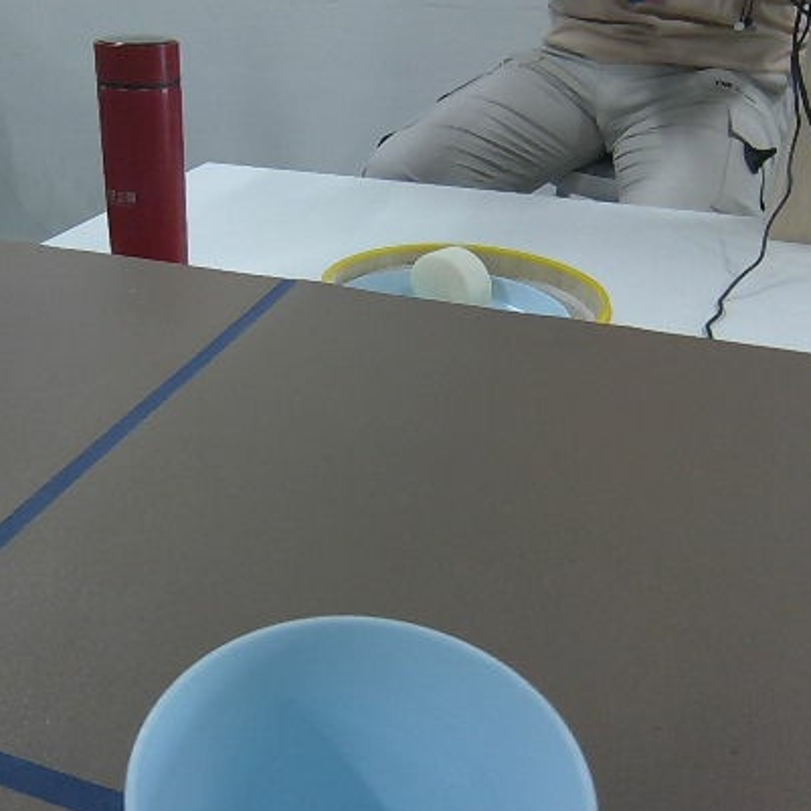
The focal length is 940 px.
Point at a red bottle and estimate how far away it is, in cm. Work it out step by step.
Position in the image: (138, 69)
Opposite edges: (104, 152), (182, 148)
Size in the image = sqrt((182 - 104)^2 + (152 - 148)^2) = 78 px
True size ≈ 6.0 cm
Depth = focal length * true size / size in the image = 940 * 6.0 / 78 = 72.3 cm
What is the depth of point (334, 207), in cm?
113.1
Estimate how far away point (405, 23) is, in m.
2.264
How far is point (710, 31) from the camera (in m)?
1.316
